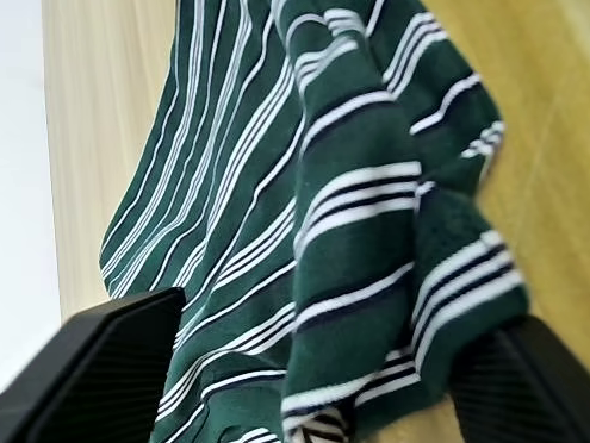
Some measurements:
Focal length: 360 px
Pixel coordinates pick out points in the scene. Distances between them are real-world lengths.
distance from point (172, 12) to point (469, 225)	11 inches
distance camera to point (194, 264)	8 inches
point (228, 143) camera range	8 inches
depth of point (469, 225)	3 inches
3D distance between point (194, 264) and point (228, 143)	3 inches
point (172, 12) camera depth	10 inches
